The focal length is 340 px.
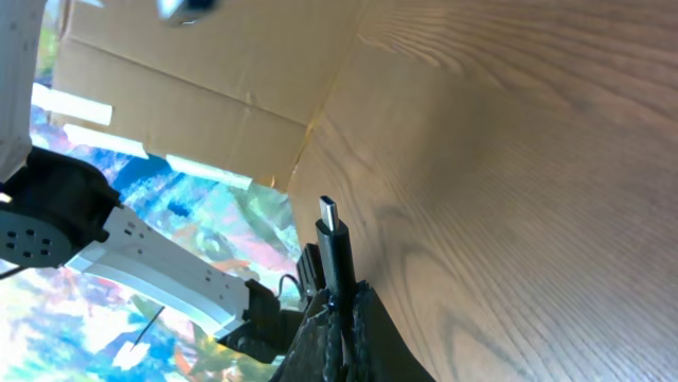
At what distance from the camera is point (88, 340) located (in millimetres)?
1092

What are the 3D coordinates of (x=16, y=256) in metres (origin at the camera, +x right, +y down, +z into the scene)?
(-0.270, 0.056, 0.288)

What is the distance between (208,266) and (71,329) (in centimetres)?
99.5

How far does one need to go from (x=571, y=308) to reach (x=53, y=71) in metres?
1.019

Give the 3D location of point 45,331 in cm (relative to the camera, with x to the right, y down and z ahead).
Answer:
(-89.7, 43.7, 105.0)

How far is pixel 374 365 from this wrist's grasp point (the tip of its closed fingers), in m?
0.038

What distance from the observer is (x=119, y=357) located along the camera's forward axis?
1.138 meters

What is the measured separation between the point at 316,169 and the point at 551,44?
0.565 meters

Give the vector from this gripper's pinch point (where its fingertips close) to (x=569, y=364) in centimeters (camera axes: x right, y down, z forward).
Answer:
(15.8, 8.3, 13.5)

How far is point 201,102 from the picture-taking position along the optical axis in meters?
0.857

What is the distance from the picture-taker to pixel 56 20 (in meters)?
0.727

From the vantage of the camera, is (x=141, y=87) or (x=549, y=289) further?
(x=141, y=87)

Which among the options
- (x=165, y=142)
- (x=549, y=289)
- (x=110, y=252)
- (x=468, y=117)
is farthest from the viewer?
(x=165, y=142)

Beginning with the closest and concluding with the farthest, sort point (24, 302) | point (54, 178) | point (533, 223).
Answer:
point (533, 223) < point (54, 178) < point (24, 302)

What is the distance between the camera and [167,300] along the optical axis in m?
0.382

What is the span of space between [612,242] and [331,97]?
731 mm

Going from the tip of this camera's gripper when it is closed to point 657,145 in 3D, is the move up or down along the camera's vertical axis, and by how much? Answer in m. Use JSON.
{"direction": "up", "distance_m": 0.063}

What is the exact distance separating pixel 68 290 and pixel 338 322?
4.171ft

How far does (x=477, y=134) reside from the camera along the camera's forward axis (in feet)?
1.216

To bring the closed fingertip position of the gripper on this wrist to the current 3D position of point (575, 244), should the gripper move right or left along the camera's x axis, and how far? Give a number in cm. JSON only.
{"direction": "right", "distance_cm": 17.5}

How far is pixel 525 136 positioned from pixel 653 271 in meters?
0.147

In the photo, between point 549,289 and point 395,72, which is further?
point 395,72

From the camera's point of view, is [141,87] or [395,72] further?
[141,87]

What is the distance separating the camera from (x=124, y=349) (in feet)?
3.727

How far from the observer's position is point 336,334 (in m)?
0.072

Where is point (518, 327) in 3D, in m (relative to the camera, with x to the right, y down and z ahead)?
(0.144, 0.109, 0.269)

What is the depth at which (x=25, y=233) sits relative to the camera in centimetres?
28.6
